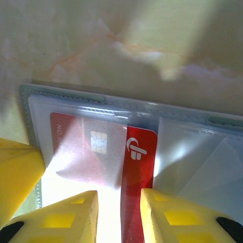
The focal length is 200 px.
For the jaws to point directly at the card holder @ (236, 152), the camera frame direction is up.
The side offset from the fingertips to the card holder @ (236, 152) works out to 0.041 m to the right.
